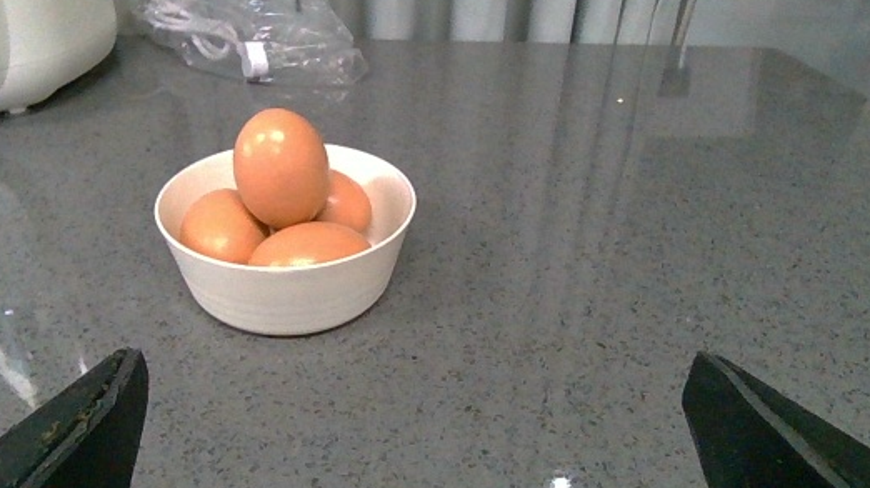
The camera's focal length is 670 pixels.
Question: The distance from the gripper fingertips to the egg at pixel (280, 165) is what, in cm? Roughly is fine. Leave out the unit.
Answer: 19

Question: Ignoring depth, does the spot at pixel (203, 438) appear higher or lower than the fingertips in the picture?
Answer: lower

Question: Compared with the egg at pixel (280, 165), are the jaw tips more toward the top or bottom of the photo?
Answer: bottom

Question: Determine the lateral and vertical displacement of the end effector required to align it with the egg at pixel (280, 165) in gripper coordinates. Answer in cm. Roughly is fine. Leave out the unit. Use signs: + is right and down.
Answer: [-4, 5]

